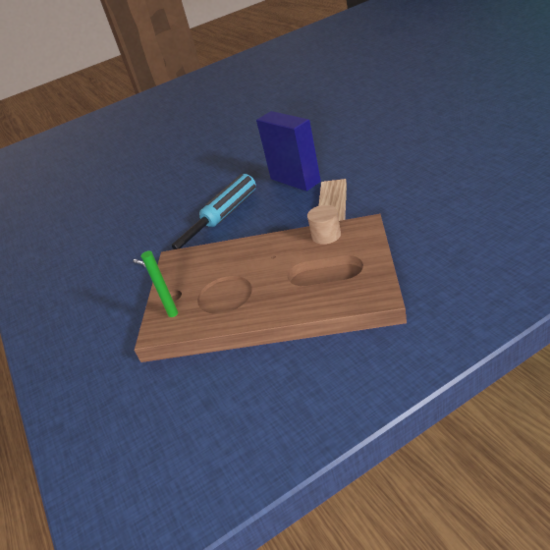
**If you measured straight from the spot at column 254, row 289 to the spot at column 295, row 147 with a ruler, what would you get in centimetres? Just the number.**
16.7

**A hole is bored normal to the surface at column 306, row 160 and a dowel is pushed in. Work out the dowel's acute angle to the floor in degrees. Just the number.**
0

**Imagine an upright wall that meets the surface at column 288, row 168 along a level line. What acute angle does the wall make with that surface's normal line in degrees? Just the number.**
90

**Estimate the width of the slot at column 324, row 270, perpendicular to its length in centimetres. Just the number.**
3.0

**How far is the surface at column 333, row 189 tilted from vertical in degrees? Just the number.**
90

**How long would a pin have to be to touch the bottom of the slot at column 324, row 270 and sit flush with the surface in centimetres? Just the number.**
0.9

